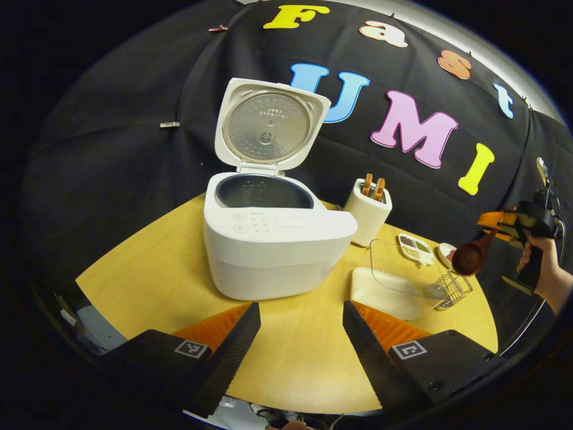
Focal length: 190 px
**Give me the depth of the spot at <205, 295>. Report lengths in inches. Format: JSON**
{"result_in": 10.9}

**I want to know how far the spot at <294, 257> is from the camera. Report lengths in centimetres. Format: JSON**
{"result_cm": 23.1}

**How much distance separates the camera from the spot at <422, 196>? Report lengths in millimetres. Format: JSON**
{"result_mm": 637}

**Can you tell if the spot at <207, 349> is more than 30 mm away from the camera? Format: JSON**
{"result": true}

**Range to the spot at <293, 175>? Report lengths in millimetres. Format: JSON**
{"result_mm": 766}

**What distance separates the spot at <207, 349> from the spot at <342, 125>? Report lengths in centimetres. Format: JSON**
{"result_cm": 77.8}

